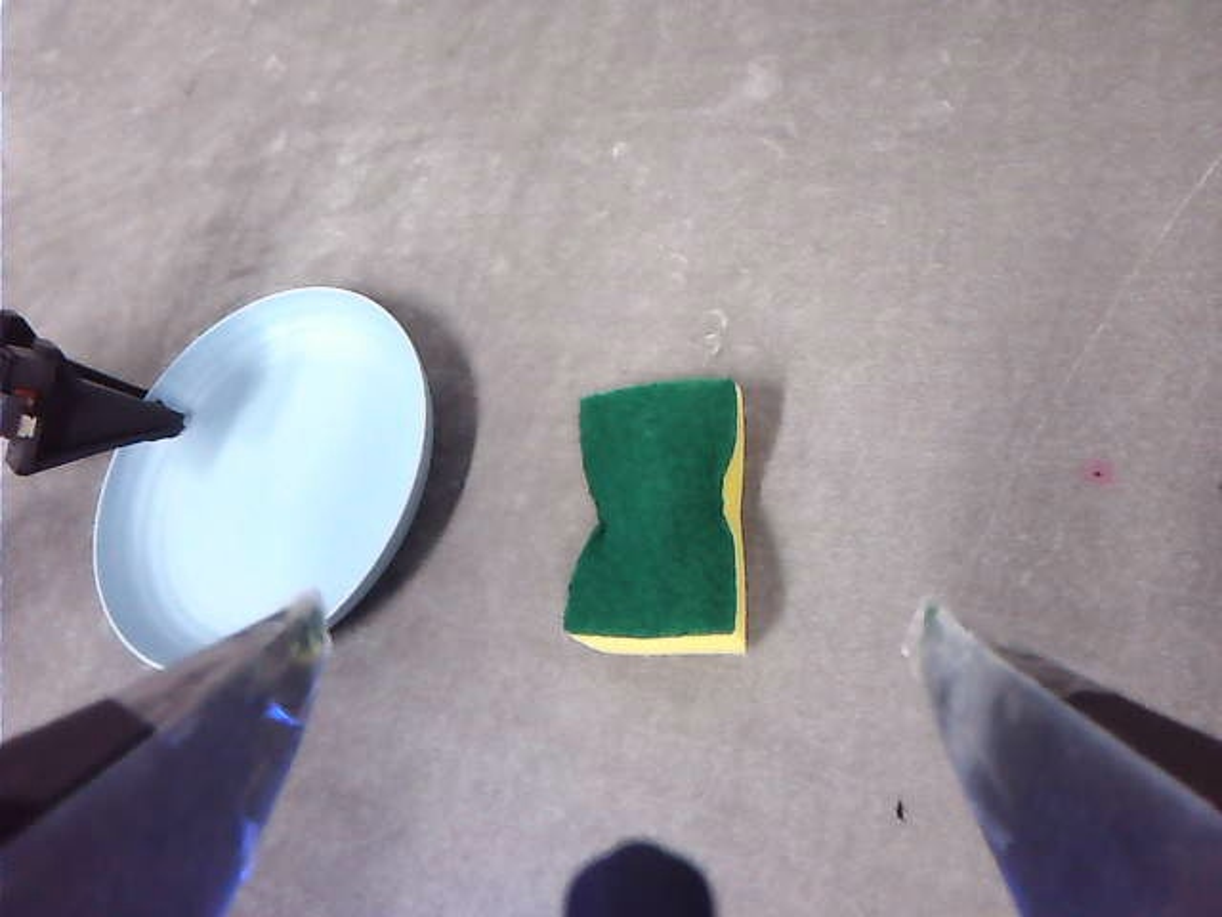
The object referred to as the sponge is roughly 0.103 m long.
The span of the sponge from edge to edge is 0.056 m.
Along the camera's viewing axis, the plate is 0.437 m out.
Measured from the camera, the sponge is 0.319 m away.
